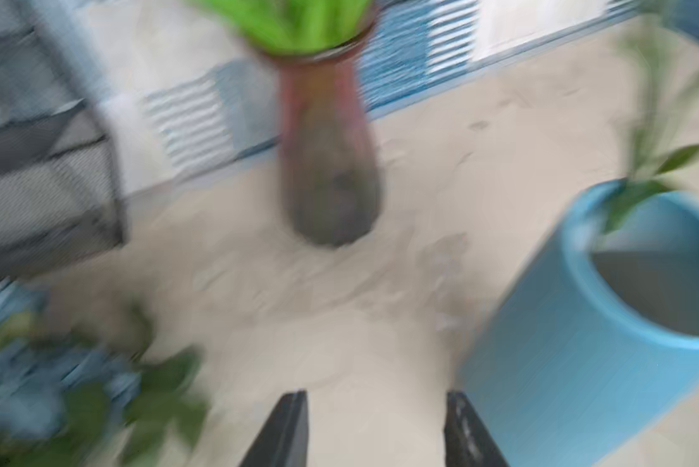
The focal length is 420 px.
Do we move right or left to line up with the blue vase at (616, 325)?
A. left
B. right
B
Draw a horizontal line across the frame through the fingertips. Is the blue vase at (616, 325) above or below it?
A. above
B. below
A
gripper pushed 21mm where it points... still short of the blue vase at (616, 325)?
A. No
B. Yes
B
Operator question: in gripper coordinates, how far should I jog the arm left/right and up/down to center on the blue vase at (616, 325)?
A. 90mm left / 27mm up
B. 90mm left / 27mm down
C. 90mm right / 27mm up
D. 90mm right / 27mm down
D
